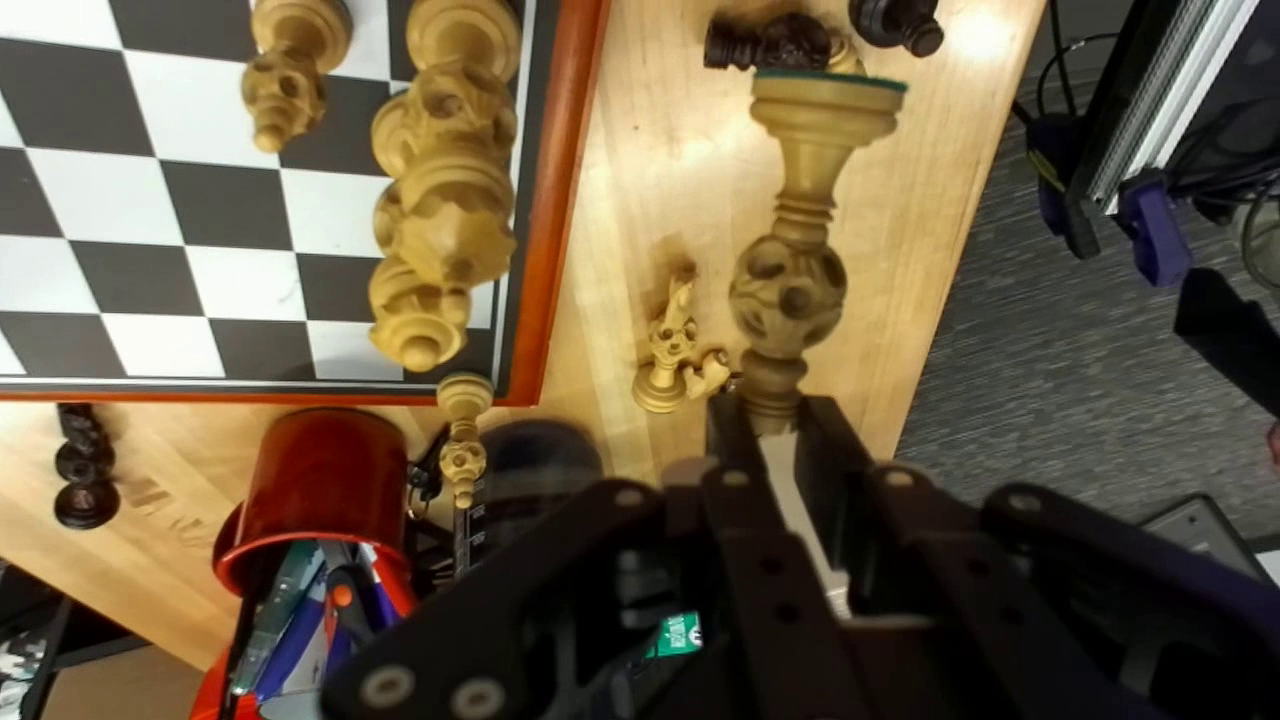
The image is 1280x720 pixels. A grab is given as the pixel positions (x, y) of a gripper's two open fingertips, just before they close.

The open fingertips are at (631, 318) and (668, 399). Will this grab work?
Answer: No

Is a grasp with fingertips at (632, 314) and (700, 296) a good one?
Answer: Yes

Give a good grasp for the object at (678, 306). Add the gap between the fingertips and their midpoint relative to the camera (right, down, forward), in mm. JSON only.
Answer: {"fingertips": [[627, 351], [715, 324]], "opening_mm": 49, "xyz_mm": [16, -12, 391]}

